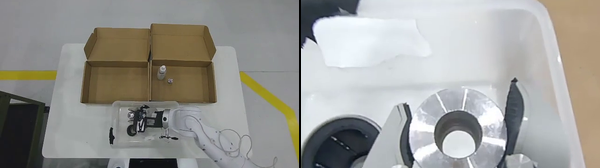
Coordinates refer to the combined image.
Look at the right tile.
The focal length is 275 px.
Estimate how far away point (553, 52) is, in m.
0.158
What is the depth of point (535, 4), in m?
0.169
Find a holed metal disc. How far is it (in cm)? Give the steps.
Location: (484, 118)
Opposite edges: (409, 136), (507, 136)
Span in the image = 507 - 409 = 98 px
True span ≈ 3.8 cm
Depth = focal length × true span / span in the image = 275 × 3.8 / 98 = 10.7 cm
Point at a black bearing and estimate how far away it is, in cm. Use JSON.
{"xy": [332, 157], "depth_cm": 18.0}
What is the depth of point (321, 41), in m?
0.181
